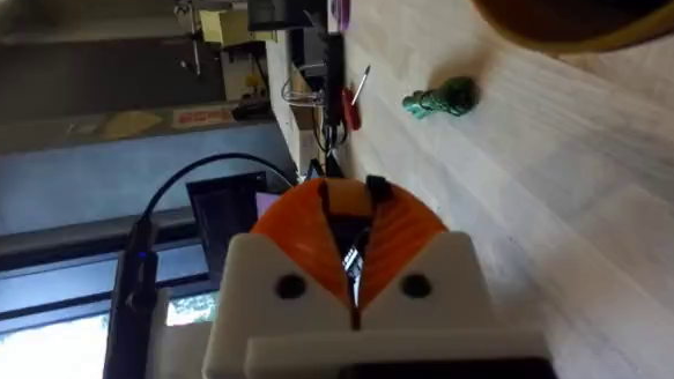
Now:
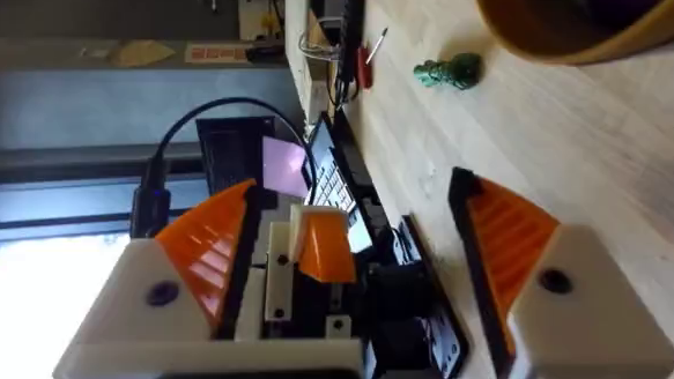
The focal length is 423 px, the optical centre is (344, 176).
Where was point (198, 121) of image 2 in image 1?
[188, 185]
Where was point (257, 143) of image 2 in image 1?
[250, 200]
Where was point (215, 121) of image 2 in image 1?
[206, 183]
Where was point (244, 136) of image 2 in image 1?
[236, 195]
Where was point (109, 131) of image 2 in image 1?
[100, 205]
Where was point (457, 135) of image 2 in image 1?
[459, 166]
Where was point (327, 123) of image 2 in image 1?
[318, 170]
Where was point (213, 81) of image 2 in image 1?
[201, 144]
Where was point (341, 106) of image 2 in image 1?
[331, 152]
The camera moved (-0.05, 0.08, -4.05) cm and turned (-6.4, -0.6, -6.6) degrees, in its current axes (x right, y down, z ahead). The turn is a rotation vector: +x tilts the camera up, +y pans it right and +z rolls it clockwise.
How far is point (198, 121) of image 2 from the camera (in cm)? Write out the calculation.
Match in image 1: (188, 185)
Lens distortion: small
With the camera's turn undone = (188, 185) rotated by (6.4, 0.6, 6.6) degrees = (195, 120)
Disparity in x = 195 - 198 = -3 px, too small to triangulate
Depth ≈ 213.9 cm
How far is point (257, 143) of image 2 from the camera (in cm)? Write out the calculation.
Match in image 1: (250, 200)
Lens distortion: small
With the camera's turn undone = (250, 200) rotated by (6.4, 0.6, 6.6) degrees = (255, 142)
Disparity in x = 255 - 257 = -2 px, too small to triangulate
Depth ≈ 230.9 cm
